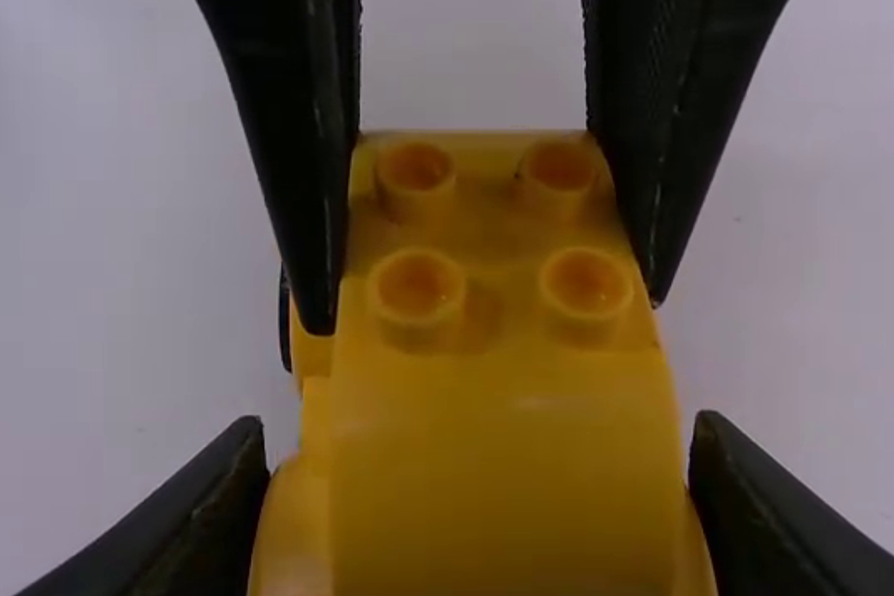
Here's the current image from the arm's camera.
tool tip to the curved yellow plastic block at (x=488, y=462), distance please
Approx. 37 mm
